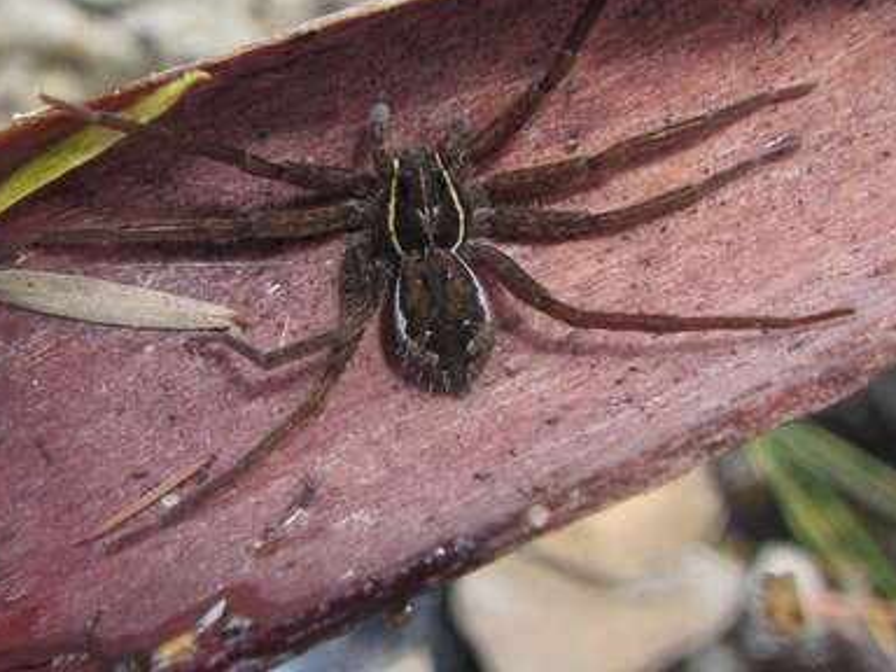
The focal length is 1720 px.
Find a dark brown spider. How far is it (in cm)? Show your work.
Pixel: (451, 229)
Edges: (52, 236), (794, 145)
Span in pixels = √((794 - 52)² + (236 - 145)²) = 748 px
Actual span ≈ 5.7 cm
Depth = focal length × actual span / span in pixels = 1720 × 5.7 / 748 = 13.1 cm
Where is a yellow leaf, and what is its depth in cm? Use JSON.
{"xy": [40, 171], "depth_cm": 11.5}
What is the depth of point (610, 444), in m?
0.119
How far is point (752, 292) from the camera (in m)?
0.123
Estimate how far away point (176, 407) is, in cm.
12.3
